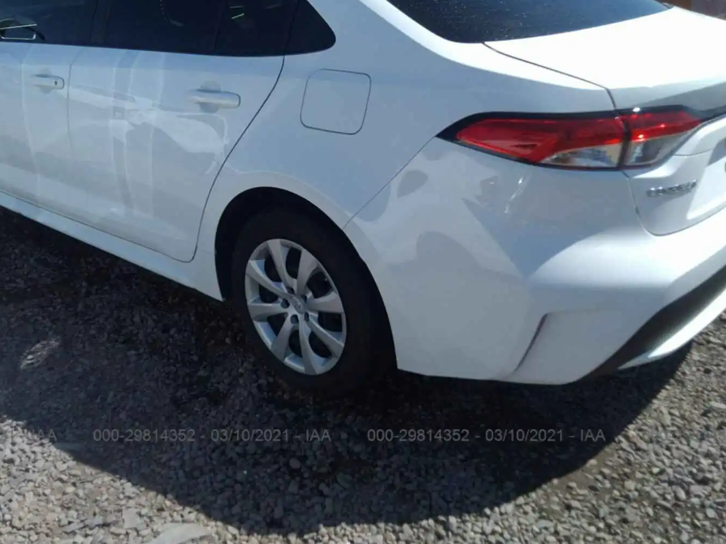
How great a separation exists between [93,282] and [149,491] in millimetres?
1556

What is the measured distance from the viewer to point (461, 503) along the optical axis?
2433 millimetres

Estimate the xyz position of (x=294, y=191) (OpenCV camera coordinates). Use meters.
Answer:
(-0.22, -0.26, 2.54)

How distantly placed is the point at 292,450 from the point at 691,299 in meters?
1.36

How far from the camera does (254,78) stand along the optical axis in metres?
2.63

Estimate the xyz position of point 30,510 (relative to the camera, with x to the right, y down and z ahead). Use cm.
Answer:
(-103, 74, 244)

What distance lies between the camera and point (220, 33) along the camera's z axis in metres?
2.82

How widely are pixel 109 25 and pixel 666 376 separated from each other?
8.69 ft

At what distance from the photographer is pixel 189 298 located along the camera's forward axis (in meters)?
3.63

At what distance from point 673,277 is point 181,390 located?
1.81 metres

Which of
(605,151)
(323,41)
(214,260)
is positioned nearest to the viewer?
(605,151)

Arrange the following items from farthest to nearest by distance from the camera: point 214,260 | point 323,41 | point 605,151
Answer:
1. point 214,260
2. point 323,41
3. point 605,151

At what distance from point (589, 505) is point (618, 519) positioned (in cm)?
9

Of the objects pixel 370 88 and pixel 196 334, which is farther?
pixel 196 334

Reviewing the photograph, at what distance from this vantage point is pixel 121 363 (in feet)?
10.4

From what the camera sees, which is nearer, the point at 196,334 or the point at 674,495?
the point at 674,495

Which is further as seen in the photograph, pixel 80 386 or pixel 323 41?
pixel 80 386

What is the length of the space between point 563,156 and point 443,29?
0.58 meters

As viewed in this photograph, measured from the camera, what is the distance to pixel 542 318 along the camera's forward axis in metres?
2.19

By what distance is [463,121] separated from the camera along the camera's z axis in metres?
2.17

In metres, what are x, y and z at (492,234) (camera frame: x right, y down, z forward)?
(0.36, -0.10, 2.17)

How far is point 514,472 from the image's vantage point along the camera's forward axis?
8.38 feet

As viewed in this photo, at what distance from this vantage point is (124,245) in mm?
3322
